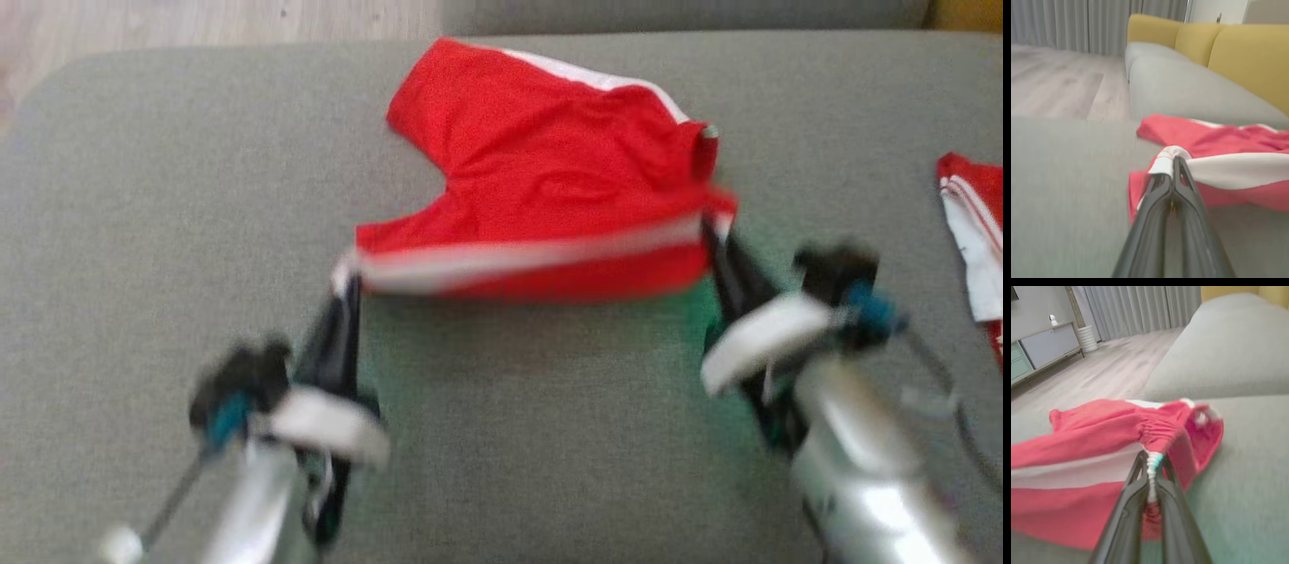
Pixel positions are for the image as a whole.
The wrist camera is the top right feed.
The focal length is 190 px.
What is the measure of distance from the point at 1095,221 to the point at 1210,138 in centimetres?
21.3

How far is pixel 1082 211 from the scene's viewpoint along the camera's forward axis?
18.0cm

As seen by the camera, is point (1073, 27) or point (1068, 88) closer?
point (1068, 88)

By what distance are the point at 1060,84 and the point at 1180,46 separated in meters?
1.438

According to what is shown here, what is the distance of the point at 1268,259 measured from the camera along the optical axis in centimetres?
15.0

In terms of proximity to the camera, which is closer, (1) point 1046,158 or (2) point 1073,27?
(1) point 1046,158

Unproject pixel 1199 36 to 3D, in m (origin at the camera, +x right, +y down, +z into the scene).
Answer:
(0.451, -0.931, 1.710)

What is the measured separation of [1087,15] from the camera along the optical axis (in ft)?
10.167

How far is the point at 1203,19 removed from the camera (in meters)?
2.481

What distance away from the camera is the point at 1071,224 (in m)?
0.169

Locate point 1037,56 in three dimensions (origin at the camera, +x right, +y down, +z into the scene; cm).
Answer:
(-141.9, -104.9, 255.5)

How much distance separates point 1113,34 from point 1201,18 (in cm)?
148.1

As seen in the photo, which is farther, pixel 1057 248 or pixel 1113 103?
pixel 1113 103

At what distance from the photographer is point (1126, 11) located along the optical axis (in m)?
3.121

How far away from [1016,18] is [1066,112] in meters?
2.836

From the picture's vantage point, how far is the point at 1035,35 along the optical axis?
3149 mm

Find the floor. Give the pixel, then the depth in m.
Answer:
[1020,85], 1.565 m

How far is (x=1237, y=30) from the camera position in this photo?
3.845 ft
